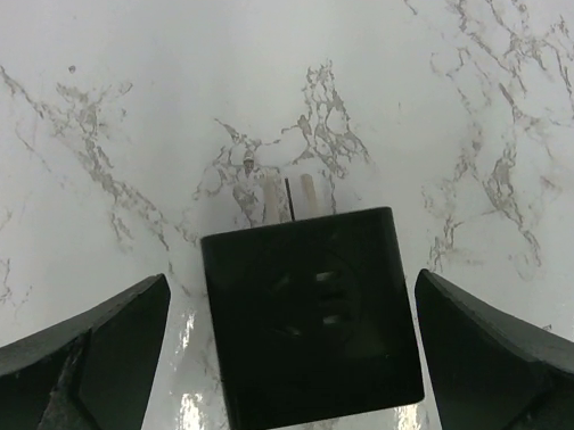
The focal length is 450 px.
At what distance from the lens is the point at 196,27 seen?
202 millimetres

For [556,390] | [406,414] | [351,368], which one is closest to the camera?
[556,390]

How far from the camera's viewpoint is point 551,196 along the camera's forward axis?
0.191 metres

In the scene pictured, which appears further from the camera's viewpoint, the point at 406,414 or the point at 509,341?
the point at 406,414

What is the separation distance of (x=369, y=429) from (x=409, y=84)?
14.9 centimetres

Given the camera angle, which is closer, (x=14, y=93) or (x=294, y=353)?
(x=294, y=353)

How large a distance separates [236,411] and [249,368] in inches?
0.51

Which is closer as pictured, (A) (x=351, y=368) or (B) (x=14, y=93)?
(A) (x=351, y=368)

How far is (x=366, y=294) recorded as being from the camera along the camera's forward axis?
12.9 centimetres

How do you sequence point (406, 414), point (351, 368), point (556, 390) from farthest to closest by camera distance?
point (406, 414), point (351, 368), point (556, 390)

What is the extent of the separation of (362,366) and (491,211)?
0.338ft

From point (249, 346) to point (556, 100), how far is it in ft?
0.566

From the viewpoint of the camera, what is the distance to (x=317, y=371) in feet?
0.415

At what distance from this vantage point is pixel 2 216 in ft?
0.630

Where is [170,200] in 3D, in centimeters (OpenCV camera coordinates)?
(-5.0, -0.6, 19.2)

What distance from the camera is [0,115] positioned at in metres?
0.198

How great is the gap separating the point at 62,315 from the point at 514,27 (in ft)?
0.771

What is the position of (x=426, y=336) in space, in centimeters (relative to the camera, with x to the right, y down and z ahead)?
(4.4, 3.8, 13.7)

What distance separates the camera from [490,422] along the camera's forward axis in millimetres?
92

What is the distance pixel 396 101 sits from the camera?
0.647ft

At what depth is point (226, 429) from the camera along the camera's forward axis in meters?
0.180

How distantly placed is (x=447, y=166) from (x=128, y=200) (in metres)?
0.138

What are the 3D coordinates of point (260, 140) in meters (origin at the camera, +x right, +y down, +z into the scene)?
(-0.012, -0.032, 0.195)
